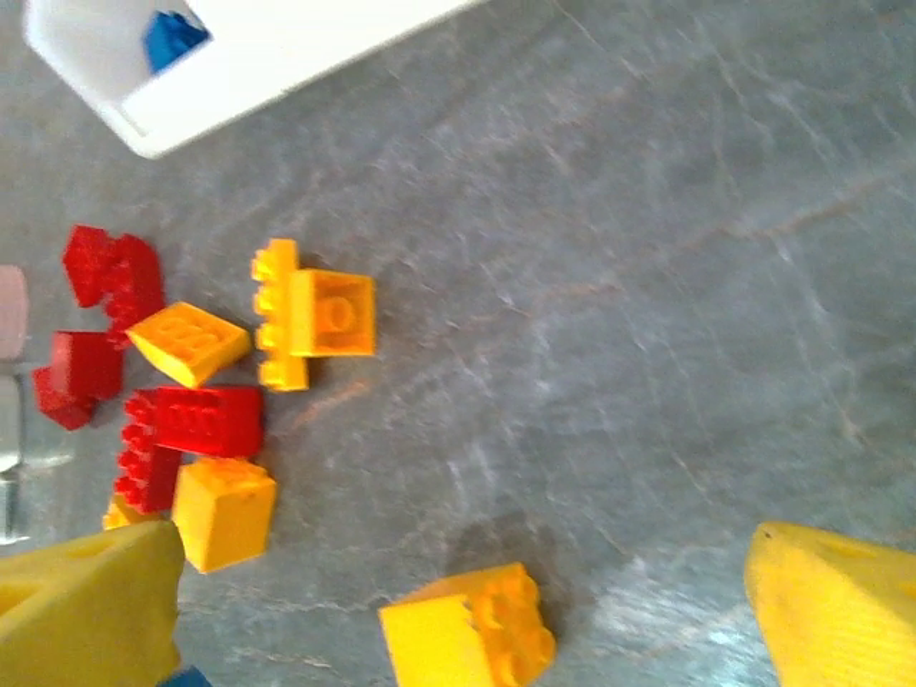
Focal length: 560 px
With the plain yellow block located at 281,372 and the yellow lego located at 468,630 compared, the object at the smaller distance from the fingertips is the yellow lego.
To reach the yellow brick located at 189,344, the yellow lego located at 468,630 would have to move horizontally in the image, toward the left.
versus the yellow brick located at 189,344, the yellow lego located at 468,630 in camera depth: closer
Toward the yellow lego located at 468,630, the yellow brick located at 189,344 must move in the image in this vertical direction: down.
